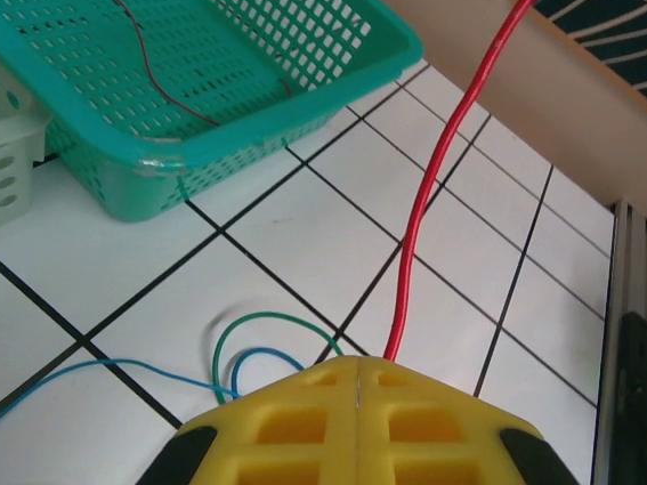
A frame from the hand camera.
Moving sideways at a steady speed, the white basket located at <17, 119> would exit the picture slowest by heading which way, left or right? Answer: Right
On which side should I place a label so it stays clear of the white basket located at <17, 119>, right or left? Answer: Right
